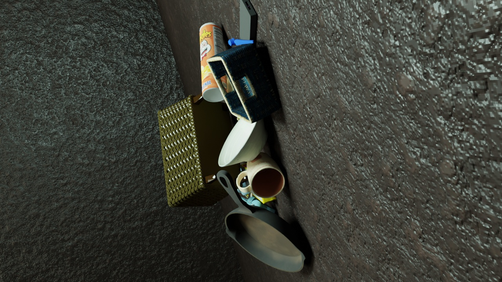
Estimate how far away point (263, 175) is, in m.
0.830
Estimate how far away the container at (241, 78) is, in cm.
76.9
